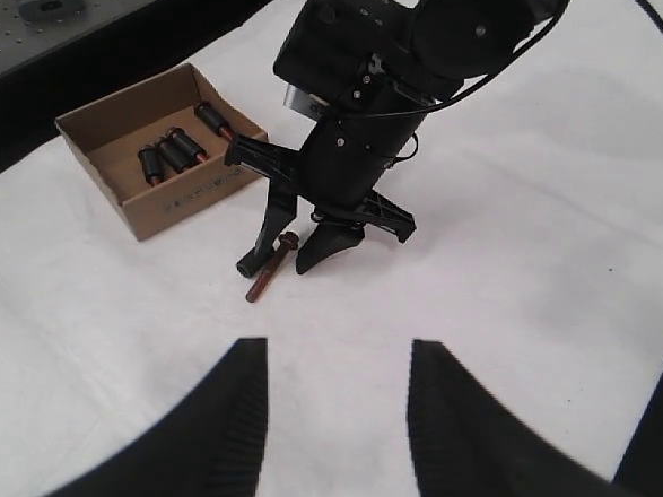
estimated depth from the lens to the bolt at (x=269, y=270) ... 0.473 m
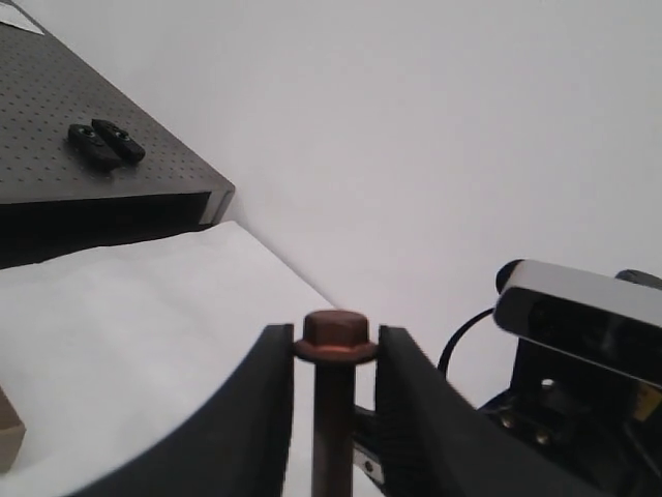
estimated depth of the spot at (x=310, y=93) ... 0.776 m
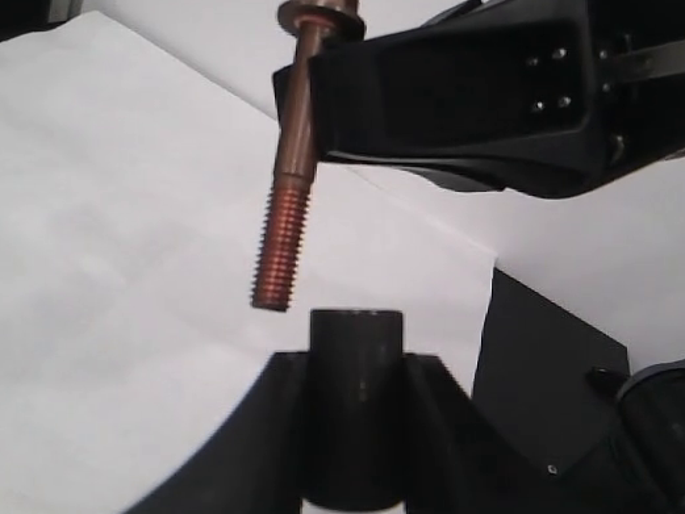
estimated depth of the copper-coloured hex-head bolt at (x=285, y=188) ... 0.135 m
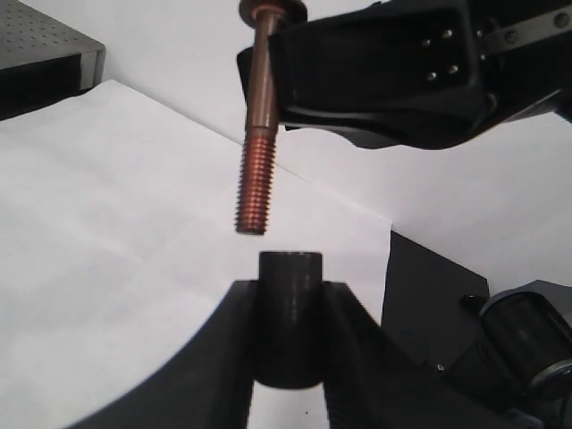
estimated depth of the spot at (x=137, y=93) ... 0.788 m
